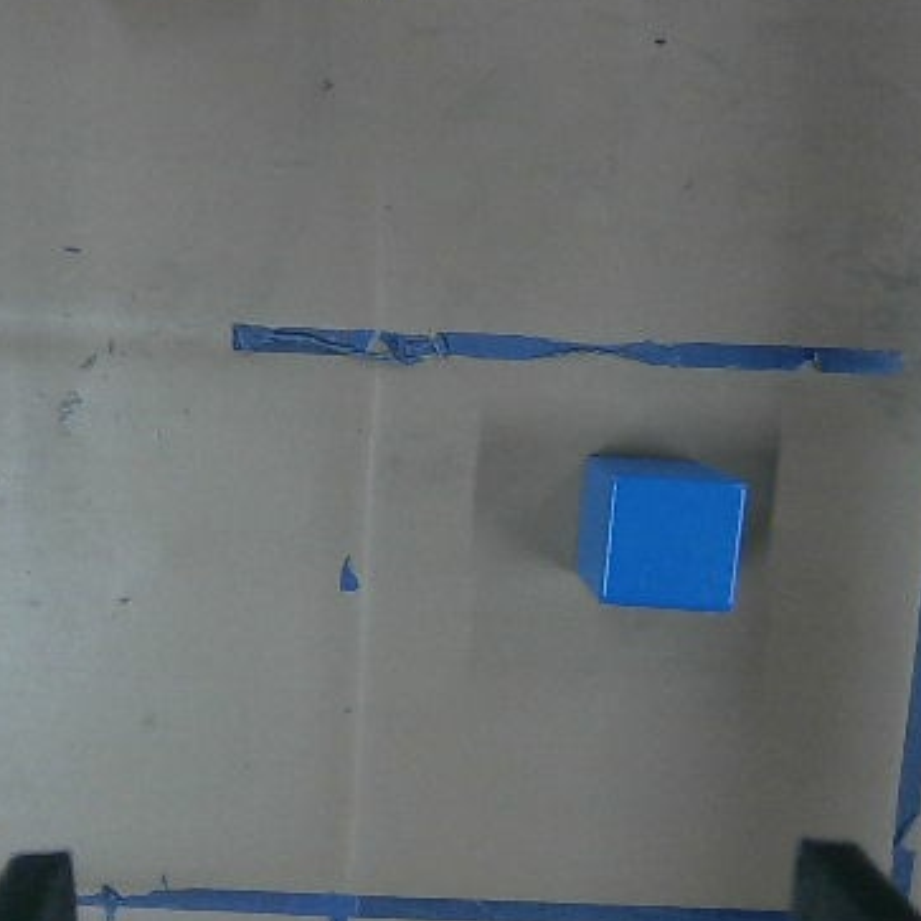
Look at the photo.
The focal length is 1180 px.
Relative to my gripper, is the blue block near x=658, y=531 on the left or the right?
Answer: Right.
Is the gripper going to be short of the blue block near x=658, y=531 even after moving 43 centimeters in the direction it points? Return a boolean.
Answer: False
